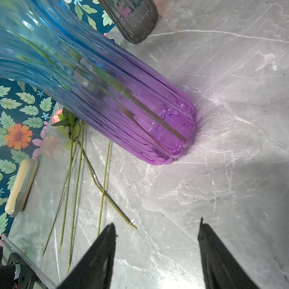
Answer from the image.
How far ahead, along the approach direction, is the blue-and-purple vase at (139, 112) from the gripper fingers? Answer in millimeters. 93 mm along the approach axis.
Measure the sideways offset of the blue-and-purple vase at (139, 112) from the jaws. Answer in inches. Estimate: 0.5 in left.
